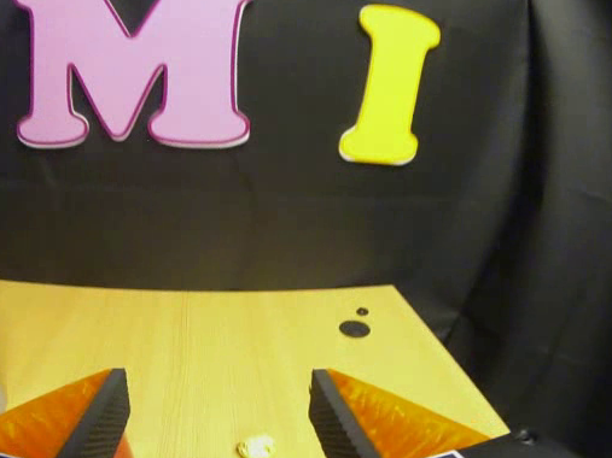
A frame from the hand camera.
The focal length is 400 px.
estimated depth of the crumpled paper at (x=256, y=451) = 379 mm
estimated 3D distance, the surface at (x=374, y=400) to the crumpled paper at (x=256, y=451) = 349 mm
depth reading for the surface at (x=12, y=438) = 71 mm
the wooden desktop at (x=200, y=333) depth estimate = 596 mm
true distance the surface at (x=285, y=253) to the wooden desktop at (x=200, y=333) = 232 mm
